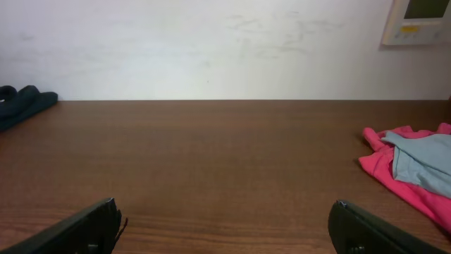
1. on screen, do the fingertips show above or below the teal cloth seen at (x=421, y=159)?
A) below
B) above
A) below
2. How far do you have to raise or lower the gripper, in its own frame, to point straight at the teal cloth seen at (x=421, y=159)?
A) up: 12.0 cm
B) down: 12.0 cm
B) down: 12.0 cm
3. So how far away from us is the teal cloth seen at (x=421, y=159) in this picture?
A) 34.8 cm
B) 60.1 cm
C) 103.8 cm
A) 34.8 cm
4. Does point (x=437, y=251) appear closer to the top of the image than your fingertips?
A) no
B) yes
A) no
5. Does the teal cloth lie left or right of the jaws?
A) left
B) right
B) right
